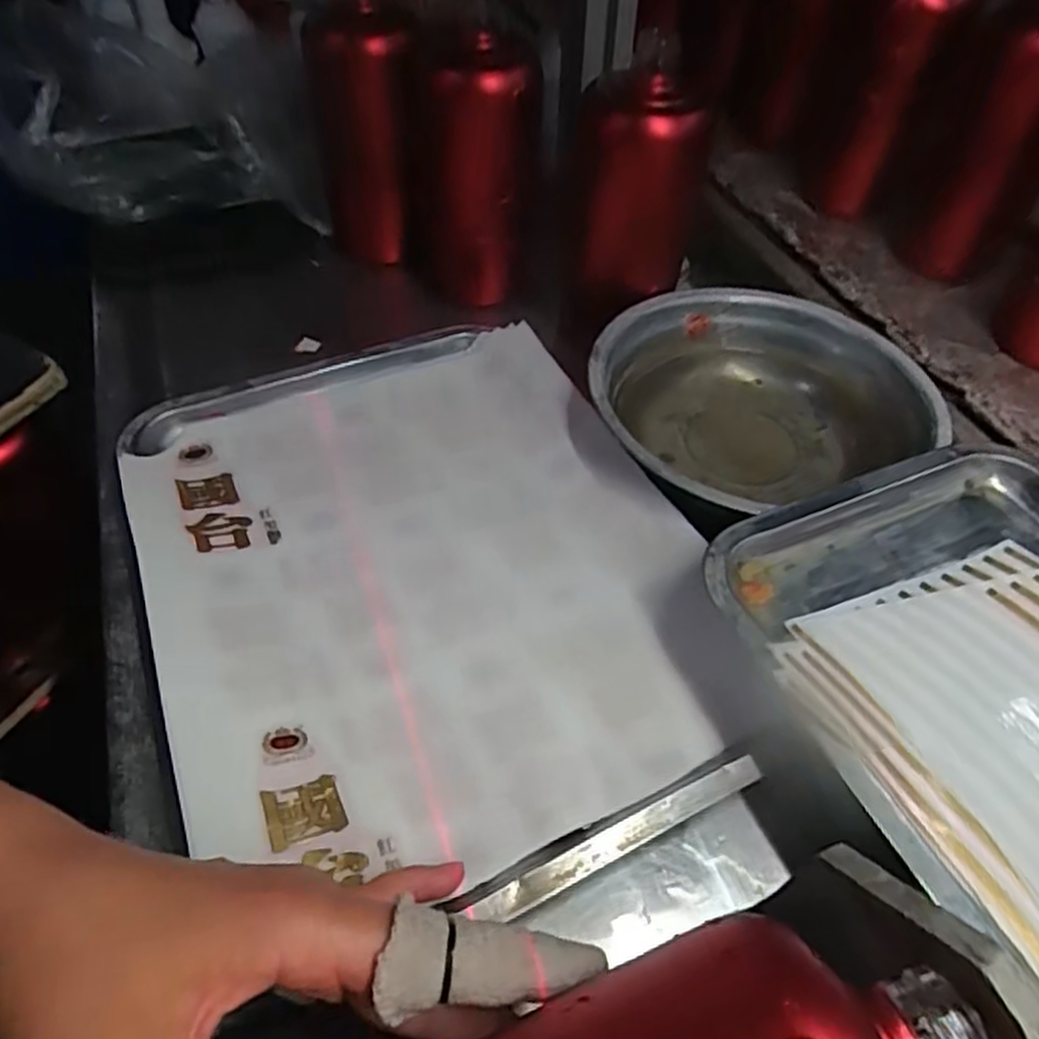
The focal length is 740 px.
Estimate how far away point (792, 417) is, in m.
0.410
